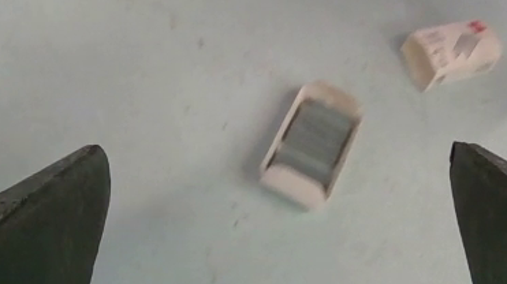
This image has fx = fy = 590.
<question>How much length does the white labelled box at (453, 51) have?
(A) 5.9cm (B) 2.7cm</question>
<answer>(A)</answer>
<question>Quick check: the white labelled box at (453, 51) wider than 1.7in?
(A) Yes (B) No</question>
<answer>(B)</answer>
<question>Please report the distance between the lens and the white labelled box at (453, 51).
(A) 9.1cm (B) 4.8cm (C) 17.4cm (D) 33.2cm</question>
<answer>(D)</answer>
